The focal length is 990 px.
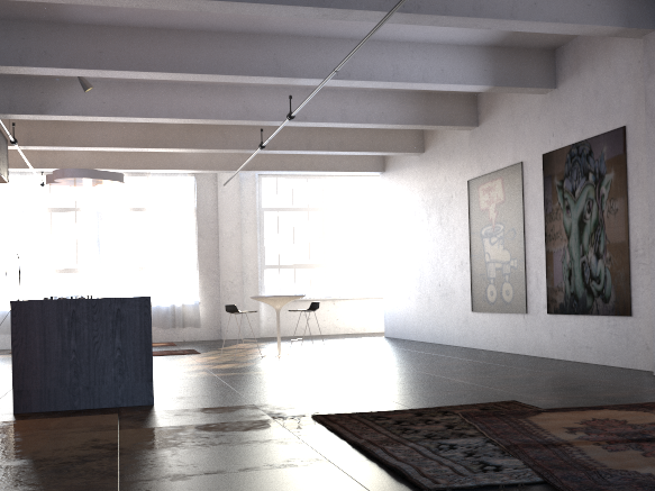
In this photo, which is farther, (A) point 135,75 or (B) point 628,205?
(A) point 135,75

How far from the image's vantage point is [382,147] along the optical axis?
59.2 feet

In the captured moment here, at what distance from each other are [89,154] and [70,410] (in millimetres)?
11653

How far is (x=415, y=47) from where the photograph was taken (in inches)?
479

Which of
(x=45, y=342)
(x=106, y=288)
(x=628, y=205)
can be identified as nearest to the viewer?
(x=45, y=342)

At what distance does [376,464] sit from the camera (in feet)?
17.5

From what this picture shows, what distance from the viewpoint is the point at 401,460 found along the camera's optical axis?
5.28 metres

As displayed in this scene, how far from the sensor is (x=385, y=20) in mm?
8617

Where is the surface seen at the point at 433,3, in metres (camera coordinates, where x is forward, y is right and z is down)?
(9.19, 0.97, -2.22)

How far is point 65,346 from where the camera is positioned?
8957 mm

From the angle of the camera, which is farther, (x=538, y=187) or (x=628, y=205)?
(x=538, y=187)

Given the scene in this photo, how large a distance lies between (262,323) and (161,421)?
15516 mm

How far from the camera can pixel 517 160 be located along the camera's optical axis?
13.8m

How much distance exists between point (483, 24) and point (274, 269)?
14.5 metres

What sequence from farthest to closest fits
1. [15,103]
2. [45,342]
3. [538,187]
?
[15,103] → [538,187] → [45,342]

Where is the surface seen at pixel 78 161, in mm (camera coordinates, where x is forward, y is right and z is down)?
(19816, -4678, -1584)

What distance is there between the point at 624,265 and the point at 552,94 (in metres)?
2.89

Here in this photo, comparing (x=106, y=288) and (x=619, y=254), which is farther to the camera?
(x=106, y=288)

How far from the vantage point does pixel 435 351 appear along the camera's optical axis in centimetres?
1536

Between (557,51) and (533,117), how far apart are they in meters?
1.10

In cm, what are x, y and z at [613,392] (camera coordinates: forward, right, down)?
(830, 246, 127)

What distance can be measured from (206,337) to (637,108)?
1419cm

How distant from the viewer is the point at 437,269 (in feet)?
57.5
